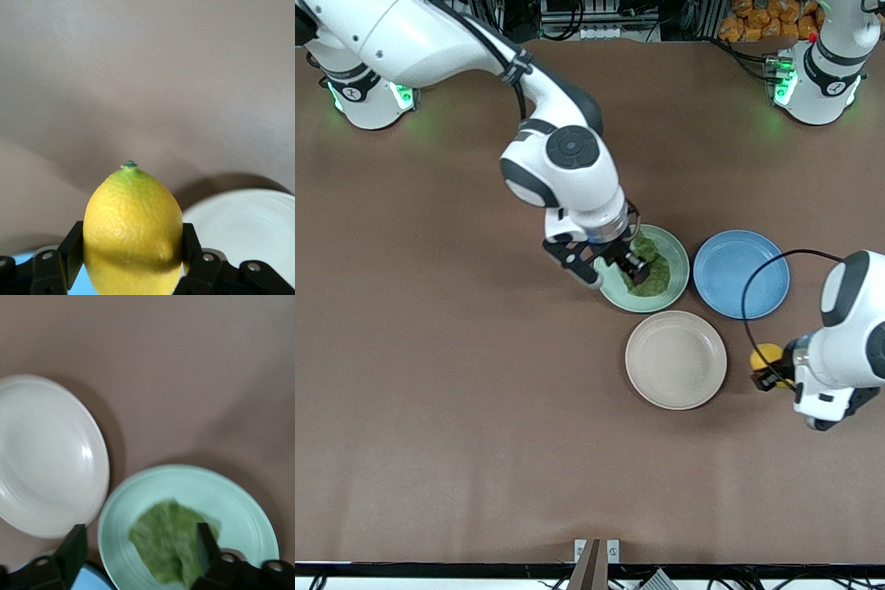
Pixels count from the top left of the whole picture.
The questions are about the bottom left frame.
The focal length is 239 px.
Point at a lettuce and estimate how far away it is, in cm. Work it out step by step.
Location: (168, 541)
Edge pixels: (153, 577), (189, 508)
Apparent span = √((189 - 153)² + (577 - 508)²) = 78 px
Real span ≈ 8.5 cm
Depth = focal length × real span / apparent span = 239 × 8.5 / 78 = 26.0 cm
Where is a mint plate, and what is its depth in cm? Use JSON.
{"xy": [233, 501], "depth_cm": 24.4}
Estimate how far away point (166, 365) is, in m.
0.25
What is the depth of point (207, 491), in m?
0.25
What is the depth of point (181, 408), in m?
0.25
